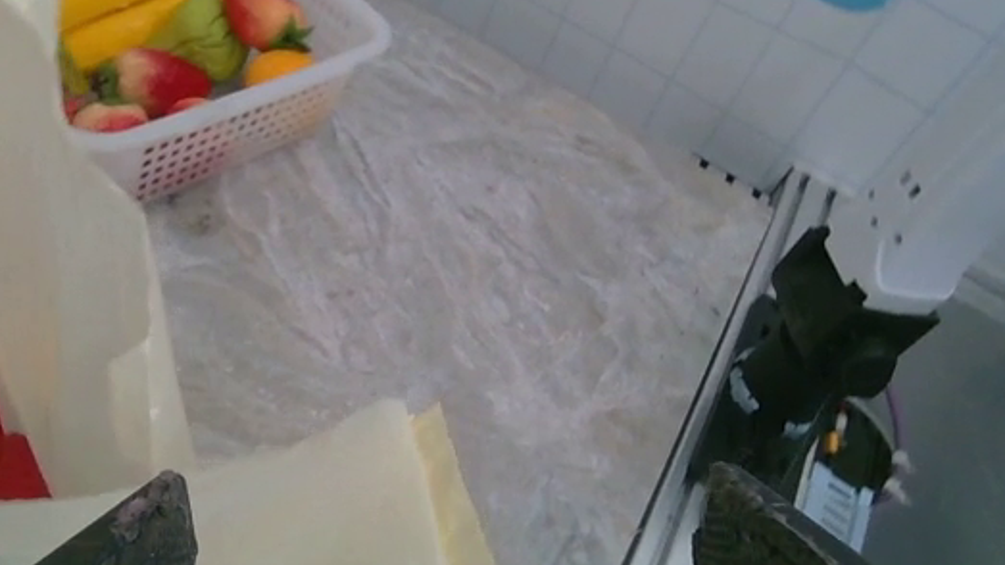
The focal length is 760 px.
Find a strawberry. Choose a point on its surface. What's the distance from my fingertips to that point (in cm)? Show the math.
Where the fingertips would meet: at (446, 510), depth ~ 9.6 cm
Strawberry: at (266, 18), depth ~ 57.4 cm
Ahead = object depth - fingertip depth = 57.4 - 9.6 = 47.8 cm
Right of the fingertips ~ -13.1 cm
Down from the fingertips ~ -21.1 cm
Distance = sqrt(ahead**2 + right**2 + down**2) = sqrt(47.8**2 + (-13.1)**2 + (-21.1)**2) = 53.9 cm
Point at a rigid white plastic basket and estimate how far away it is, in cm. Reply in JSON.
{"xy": [158, 156], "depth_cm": 47.6}
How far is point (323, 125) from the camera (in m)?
0.641
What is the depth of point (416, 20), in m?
0.788
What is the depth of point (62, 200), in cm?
23.3
